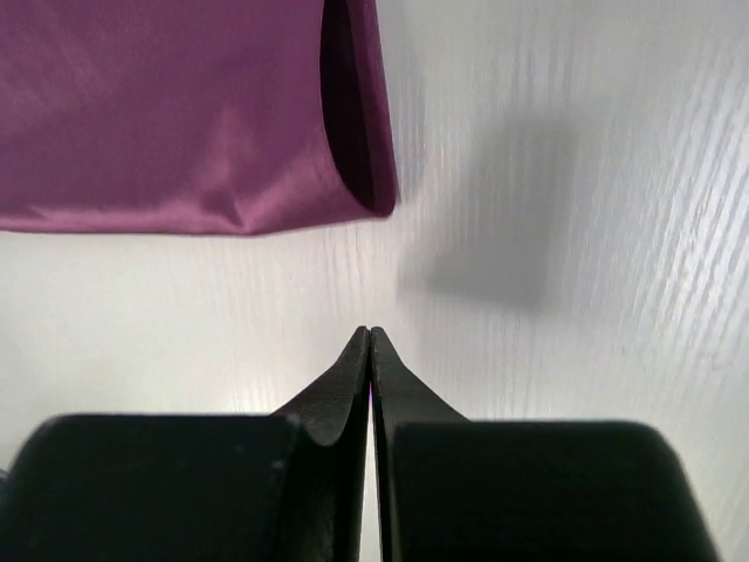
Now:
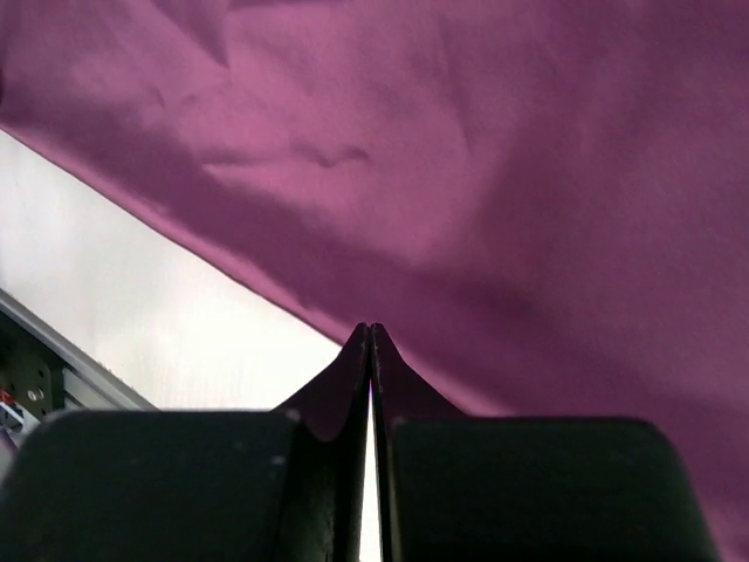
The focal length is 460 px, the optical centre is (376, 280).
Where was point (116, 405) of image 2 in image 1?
hidden
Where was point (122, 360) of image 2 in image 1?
hidden
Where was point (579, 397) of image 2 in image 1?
hidden
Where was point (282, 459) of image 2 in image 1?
on the gripper
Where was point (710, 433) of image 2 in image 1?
hidden
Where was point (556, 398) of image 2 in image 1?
hidden
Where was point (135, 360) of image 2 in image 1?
hidden
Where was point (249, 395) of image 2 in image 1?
hidden
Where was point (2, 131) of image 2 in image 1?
out of view
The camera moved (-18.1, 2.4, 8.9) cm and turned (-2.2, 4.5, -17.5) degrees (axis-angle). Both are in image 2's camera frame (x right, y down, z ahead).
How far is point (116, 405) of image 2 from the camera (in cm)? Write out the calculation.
In image 1: hidden, so can't triangulate
Estimated depth: about 31.5 cm
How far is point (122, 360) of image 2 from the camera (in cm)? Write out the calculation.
In image 1: hidden, so can't triangulate
Estimated depth: about 29.4 cm
